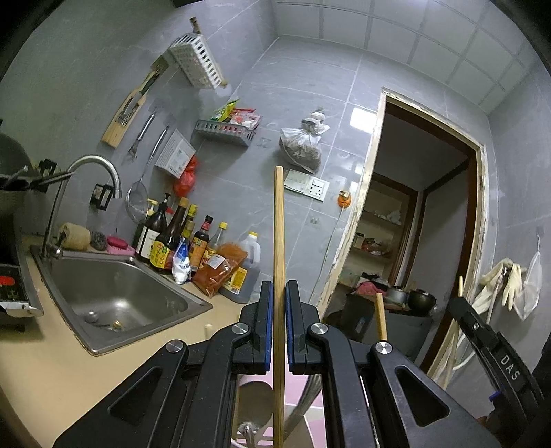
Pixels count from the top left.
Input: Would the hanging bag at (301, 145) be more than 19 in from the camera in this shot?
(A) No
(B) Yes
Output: B
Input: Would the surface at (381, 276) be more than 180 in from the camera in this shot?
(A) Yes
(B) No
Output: B
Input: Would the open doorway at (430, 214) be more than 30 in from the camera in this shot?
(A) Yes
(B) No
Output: A
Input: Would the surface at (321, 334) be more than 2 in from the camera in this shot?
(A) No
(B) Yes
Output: B
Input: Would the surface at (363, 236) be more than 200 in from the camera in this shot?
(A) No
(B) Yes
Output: A
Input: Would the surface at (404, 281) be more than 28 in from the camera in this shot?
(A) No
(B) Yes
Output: B
